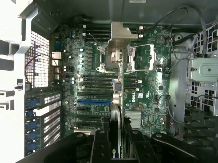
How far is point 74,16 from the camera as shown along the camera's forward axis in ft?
1.038

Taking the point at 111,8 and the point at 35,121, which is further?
the point at 111,8

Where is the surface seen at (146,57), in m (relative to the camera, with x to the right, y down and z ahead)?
(0.099, -0.067, 0.352)

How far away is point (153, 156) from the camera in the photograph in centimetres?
7.3

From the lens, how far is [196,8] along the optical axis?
25.2 centimetres

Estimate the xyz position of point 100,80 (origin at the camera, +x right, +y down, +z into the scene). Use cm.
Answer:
(-2.1, -0.7, 35.6)

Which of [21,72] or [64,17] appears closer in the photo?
[21,72]

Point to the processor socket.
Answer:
(113,63)

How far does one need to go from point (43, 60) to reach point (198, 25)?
386 mm

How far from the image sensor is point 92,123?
36.2cm

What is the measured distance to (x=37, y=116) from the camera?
26.0 centimetres

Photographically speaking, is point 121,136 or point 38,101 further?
point 38,101

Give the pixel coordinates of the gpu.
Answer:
(115, 102)

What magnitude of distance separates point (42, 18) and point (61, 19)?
94 millimetres

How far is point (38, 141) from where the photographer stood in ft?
0.849

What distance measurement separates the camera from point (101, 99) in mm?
360

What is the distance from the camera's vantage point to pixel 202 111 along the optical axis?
11.41 inches

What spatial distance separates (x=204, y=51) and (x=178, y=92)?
0.129 meters

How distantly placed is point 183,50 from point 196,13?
10.4 centimetres
